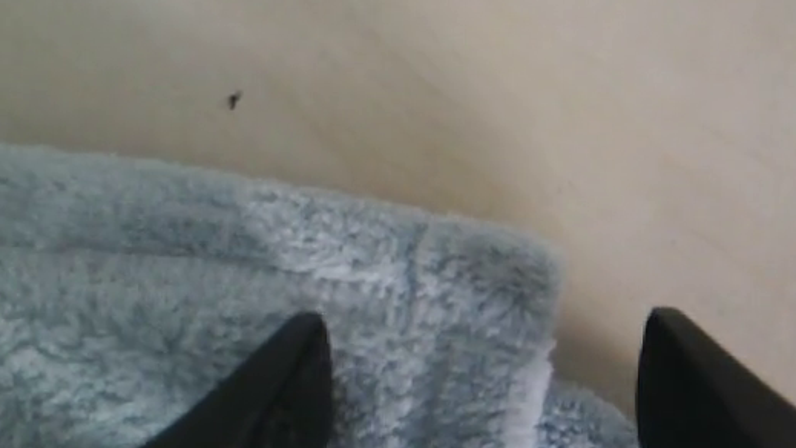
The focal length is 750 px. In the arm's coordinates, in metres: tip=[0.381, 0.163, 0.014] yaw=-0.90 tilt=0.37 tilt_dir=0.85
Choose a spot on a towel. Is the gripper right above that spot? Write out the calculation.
Towel: at (146, 272)
Spot straight below the gripper: (484, 361)
Error right in the picture ≈ -0.055 m
Error up in the picture ≈ 0.013 m
Picture right, in the arm's axes = (cos(yaw), sin(yaw)) = (cos(-0.90), sin(-0.90)) = (0.622, -0.783)
Picture up, in the arm's axes = (-sin(yaw), cos(yaw)) = (0.783, 0.622)
Move = error right * picture right + error up * picture up = -0.055 * (0.622, -0.783) + 0.013 * (0.783, 0.622) = (-0.024, 0.051) m
Goal = tip + move = (0.381, 0.163) + (-0.024, 0.051) = (0.357, 0.214) m
Distance to move = sqrt((-0.024)^2 + 0.051^2) = 0.056 m
Lined up (within 0.02 m)? 0.056 >= 0.02, so no
